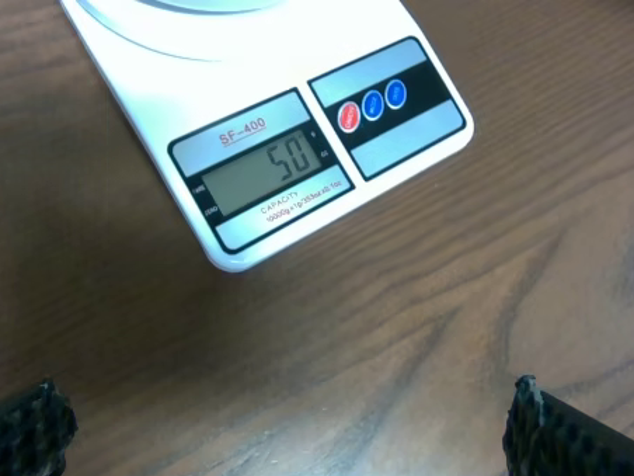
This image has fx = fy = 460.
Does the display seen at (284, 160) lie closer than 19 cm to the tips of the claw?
Yes
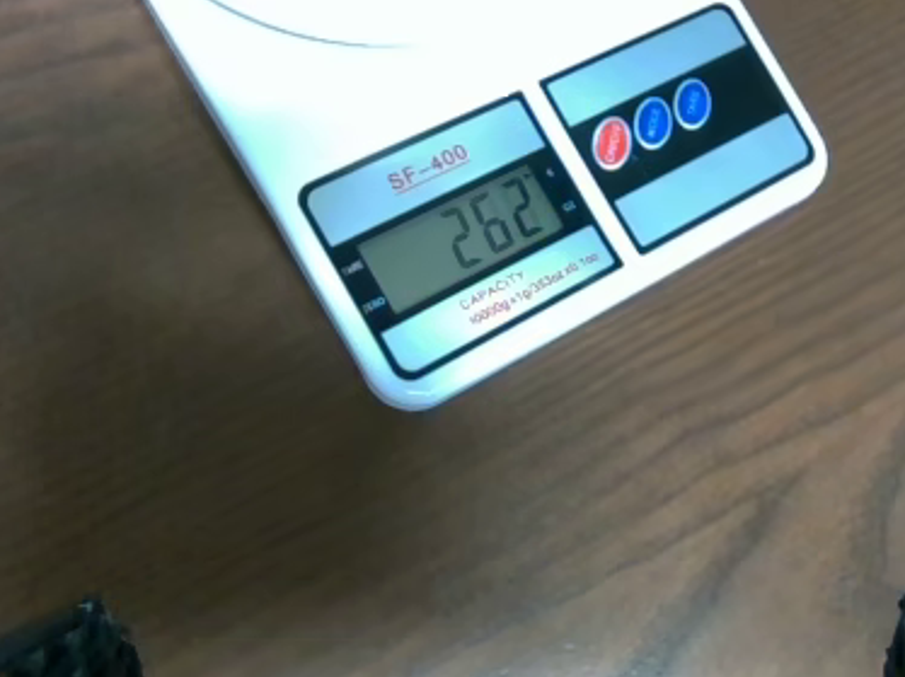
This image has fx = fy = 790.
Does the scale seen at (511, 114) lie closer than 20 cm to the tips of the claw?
Yes
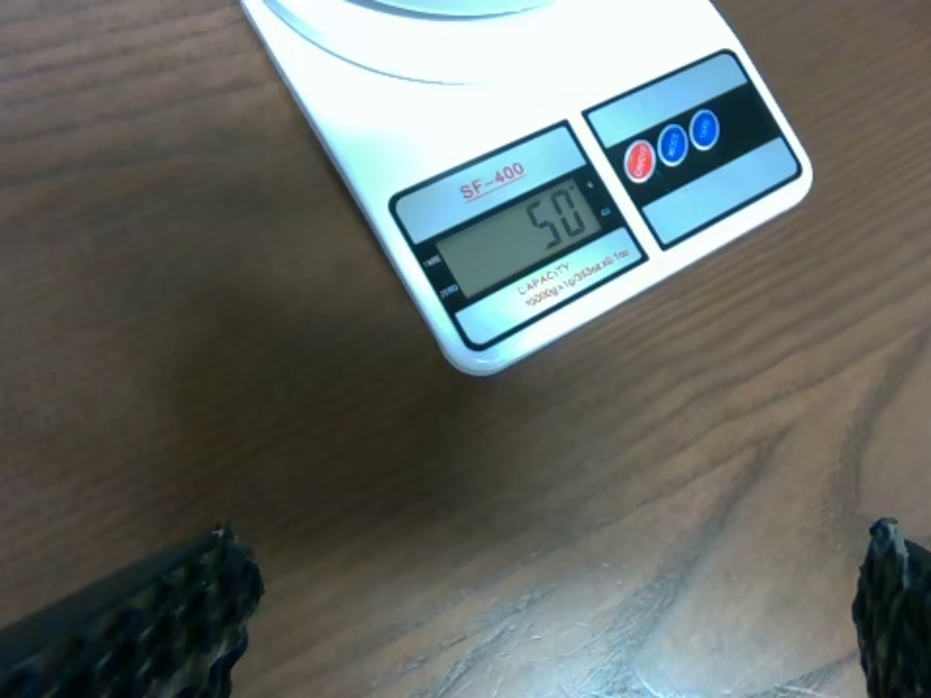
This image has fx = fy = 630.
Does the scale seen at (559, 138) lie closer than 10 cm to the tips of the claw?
No
